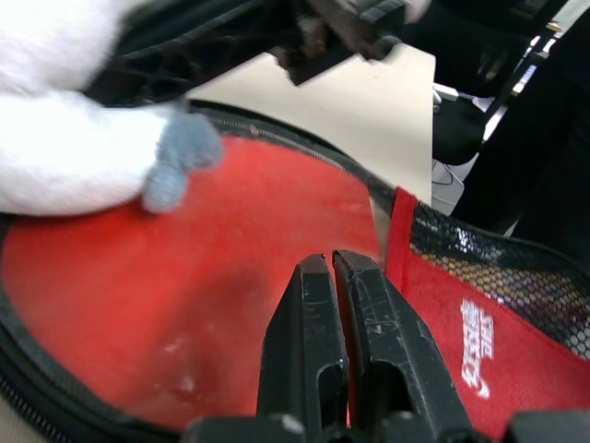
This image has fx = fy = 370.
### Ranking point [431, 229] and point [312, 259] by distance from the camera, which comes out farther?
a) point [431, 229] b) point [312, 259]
a

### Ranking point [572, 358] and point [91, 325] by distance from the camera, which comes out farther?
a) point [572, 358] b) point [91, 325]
a

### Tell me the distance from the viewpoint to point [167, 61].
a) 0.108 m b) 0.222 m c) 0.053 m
a

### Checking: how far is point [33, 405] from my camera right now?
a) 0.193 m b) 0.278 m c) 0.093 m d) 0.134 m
c

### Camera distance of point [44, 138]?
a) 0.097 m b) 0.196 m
a

